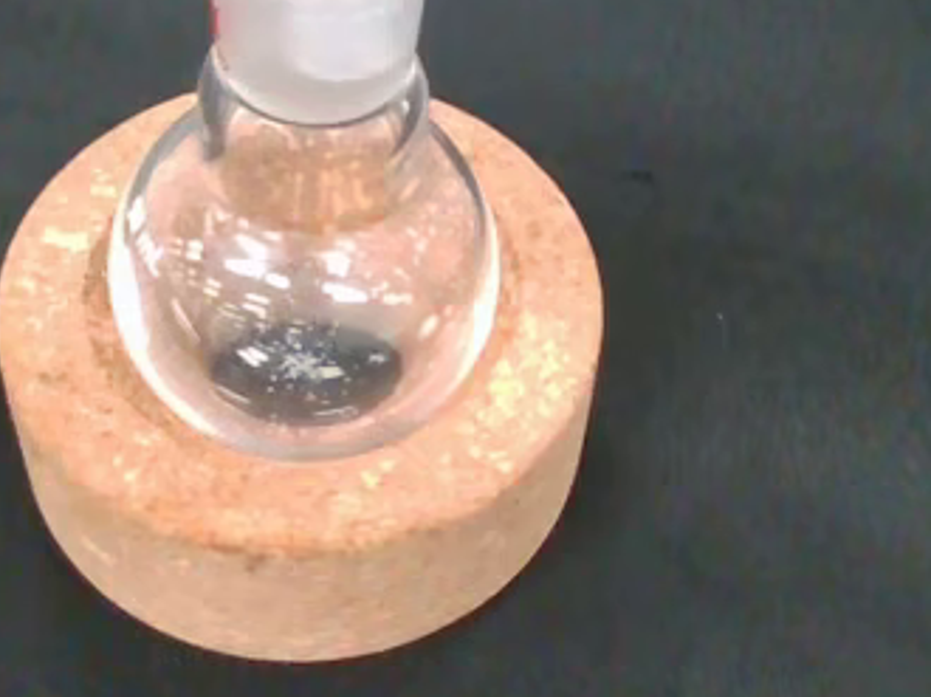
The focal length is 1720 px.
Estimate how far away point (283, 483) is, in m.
0.20
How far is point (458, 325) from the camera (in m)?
0.21
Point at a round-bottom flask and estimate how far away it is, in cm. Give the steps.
Location: (300, 238)
Edges: (168, 133), (474, 181)
Size in the image = √((474 - 168)² + (181 - 133)²) = 310 px
Physical size ≈ 3.8 cm
Depth = focal length · physical size / size in the image = 1720 · 3.8 / 310 = 21.1 cm
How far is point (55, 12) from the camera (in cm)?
29.2
